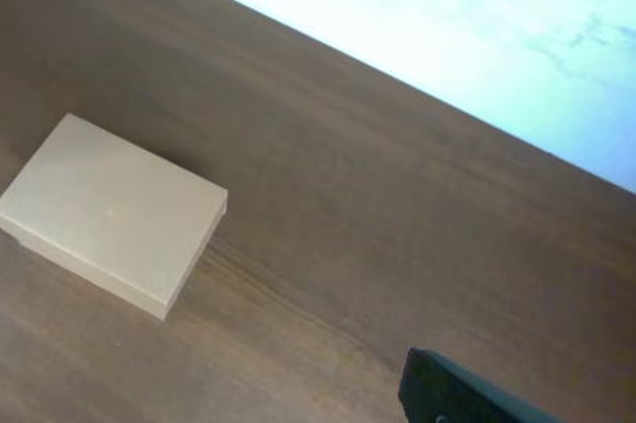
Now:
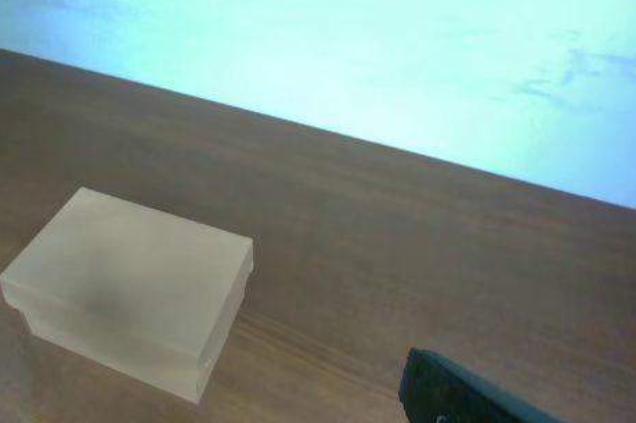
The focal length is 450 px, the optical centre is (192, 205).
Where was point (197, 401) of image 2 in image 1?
[163, 318]
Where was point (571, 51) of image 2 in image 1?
[591, 16]
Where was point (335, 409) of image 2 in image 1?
[276, 333]
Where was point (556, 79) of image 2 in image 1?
[566, 41]
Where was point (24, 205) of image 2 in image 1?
[9, 104]
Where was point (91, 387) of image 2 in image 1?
[75, 298]
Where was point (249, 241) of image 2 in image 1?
[225, 192]
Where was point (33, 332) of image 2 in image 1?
[23, 245]
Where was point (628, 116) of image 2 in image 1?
[618, 90]
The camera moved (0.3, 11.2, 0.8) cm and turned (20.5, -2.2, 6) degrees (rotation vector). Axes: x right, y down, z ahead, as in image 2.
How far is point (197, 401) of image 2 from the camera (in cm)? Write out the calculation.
In image 1: (163, 318)
Lens distortion: small
With the camera's turn undone = (163, 318) rotated by (-20.5, 2.2, -6) degrees = (200, 517)
Disparity in y = 517 - 401 = 116 px
Pixels from centre = 517 - 205 = 312 px
Depth = (focal length * move down - pixels from centre * move ahead) / disparity = (450 * 11.2 - 312 * 0.8) / 116 = (5040 - 249.6) / 116 = 4790.4 / 116 = 41.3 cm
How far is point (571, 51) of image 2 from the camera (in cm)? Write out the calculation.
In image 1: (591, 16)
Lens distortion: small
With the camera's turn undone = (591, 16) rotated by (-20.5, 2.2, -6) degrees = (570, 146)
Disparity in y = 146 - 51 = 95 px
Pixels from centre = 146 - 205 = -59 px
Depth = (focal length * move down - pixels from centre * move ahead) / disparity = (450 * 11.2 - (-59) * 0.8) / 95 = (5040 - (-47.2)) / 95 = 5087.2 / 95 = 53.5 cm
